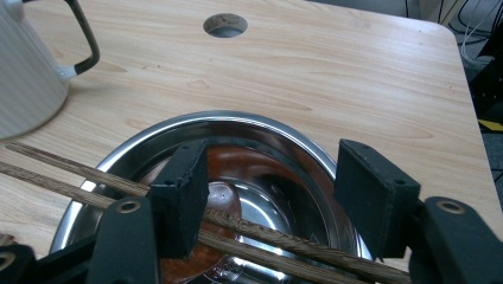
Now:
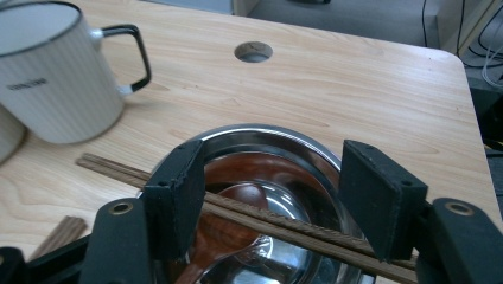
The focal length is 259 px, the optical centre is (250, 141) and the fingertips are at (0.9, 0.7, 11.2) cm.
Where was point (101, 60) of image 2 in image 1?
[26, 34]
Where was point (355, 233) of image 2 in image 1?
[345, 245]
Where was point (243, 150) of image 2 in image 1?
[213, 143]
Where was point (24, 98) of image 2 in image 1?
out of view
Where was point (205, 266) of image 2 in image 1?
out of view
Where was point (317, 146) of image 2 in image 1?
[299, 138]
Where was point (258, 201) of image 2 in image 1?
[230, 206]
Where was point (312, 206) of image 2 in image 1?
[292, 207]
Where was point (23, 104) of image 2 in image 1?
out of view
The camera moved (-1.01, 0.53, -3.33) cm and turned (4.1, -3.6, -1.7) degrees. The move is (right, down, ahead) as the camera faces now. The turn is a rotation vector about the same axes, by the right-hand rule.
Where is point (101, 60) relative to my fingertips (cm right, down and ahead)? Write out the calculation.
Match in image 1: (26, 34)
Lens distortion: small
With the camera's turn undone = (26, 34) rotated by (-4.1, 3.6, 1.7) degrees = (61, 54)
Shift in x = 61 - 101 = -40 px
Pixels from centre = 61 - 250 = -189 px
Depth = (focal length * move right - pixels from centre * move ahead) / shift = (259 * (-1.01) - (-189) * (-3.33)) / (-40) = (-261.59 - 629.37) / (-40) = -890.96 / (-40) = 22.3 cm
Right of the camera: about -13.0 cm
Down from the camera: about -7.1 cm
Offset = (right, down, depth) - fingertips = (-13.0, -7.1, 22.3) - (0.9, 0.7, 11.2) = (-13.9, -7.8, 11.1) cm
If I closed now, would that point be between the fingertips? no
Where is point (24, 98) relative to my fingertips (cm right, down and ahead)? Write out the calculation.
Match in image 1: out of view, so can't triangulate
Depth: about 19.0 cm
Right of the camera: about -16.8 cm
Down from the camera: about -3.2 cm
Offset = (right, down, depth) - fingertips = (-16.8, -3.2, 19.0) - (0.9, 0.7, 11.2) = (-17.7, -3.9, 7.8) cm
If I closed now, would that point be between the fingertips? no
